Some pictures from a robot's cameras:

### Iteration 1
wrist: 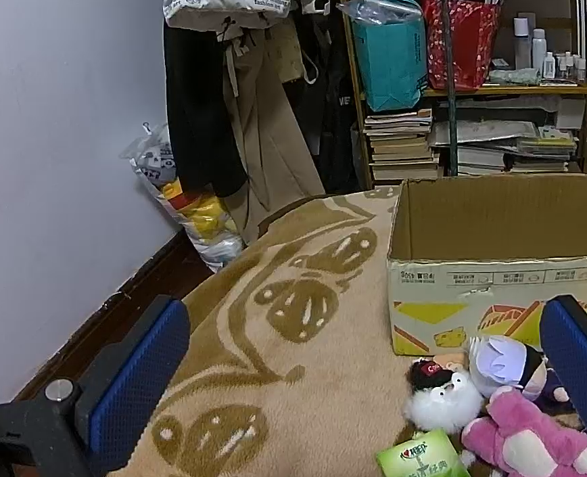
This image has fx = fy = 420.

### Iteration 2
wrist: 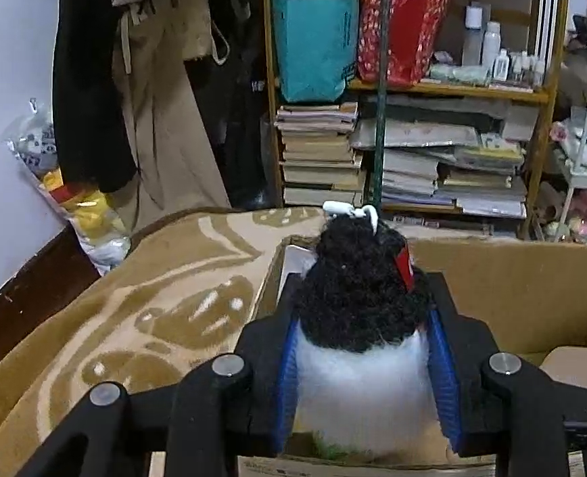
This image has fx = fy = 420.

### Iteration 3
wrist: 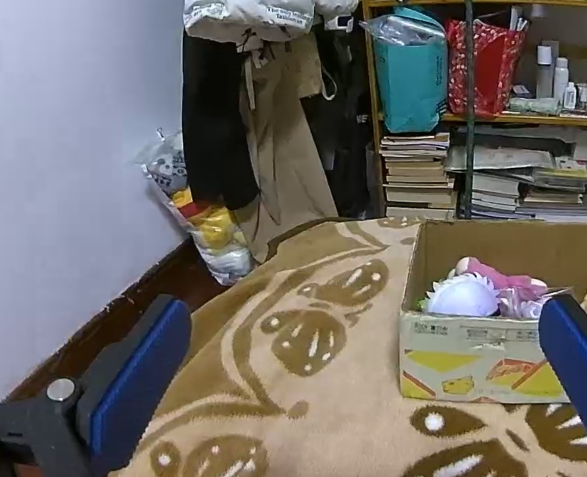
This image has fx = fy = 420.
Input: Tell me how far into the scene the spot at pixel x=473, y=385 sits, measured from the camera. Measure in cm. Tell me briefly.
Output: The spot at pixel x=473, y=385 sits 31.4 cm from the camera.
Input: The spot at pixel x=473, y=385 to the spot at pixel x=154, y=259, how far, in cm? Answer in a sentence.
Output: The direct distance between the spot at pixel x=473, y=385 and the spot at pixel x=154, y=259 works out to 113.6 cm.
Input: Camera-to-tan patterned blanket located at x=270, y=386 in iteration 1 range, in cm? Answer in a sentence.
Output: From the lens, the tan patterned blanket located at x=270, y=386 in iteration 1 is about 38.4 cm away.
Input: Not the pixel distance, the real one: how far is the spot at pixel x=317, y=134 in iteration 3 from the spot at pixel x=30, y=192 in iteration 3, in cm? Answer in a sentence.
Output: As the crow flies, the spot at pixel x=317, y=134 in iteration 3 to the spot at pixel x=30, y=192 in iteration 3 is 81.7 cm.
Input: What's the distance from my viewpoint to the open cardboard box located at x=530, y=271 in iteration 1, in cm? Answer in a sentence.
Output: As far as I can tell, the open cardboard box located at x=530, y=271 in iteration 1 is 27.0 cm from the camera.
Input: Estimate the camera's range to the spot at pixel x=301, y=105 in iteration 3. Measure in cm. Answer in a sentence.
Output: The picture puts the spot at pixel x=301, y=105 in iteration 3 at a depth of 108.7 cm.
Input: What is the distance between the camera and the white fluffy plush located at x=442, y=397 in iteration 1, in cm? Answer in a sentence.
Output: As far as I can tell, the white fluffy plush located at x=442, y=397 in iteration 1 is 28.4 cm from the camera.
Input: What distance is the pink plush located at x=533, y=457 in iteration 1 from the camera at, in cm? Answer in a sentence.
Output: The distance from the camera to the pink plush located at x=533, y=457 in iteration 1 is 21.6 cm.
